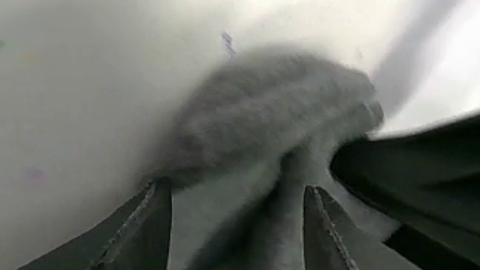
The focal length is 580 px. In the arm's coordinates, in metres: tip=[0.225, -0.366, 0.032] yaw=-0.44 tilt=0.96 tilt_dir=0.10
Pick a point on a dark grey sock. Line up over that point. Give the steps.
Dark grey sock: at (255, 138)
Spot straight below the gripper: (198, 178)
Gap right in the picture ~ 0.017 m
Gap up in the picture ~ 0.008 m
Picture right, in the arm's axes = (cos(yaw), sin(yaw)) = (cos(-0.44), sin(-0.44)) = (0.905, -0.426)
Picture up, in the arm's axes = (-sin(yaw), cos(yaw)) = (0.426, 0.905)
Move = gap right * picture right + gap up * picture up = 0.017 * (0.905, -0.426) + 0.008 * (0.426, 0.905) = (0.019, 0.000) m
New position = tip + move = (0.225, -0.366) + (0.019, 0.000) = (0.244, -0.366) m
Distance to move = sqrt(0.019**2 + 0.000**2) = 0.019 m
Lined up to begin with (within 0.02 m)? 0.019 < 0.02, so yes
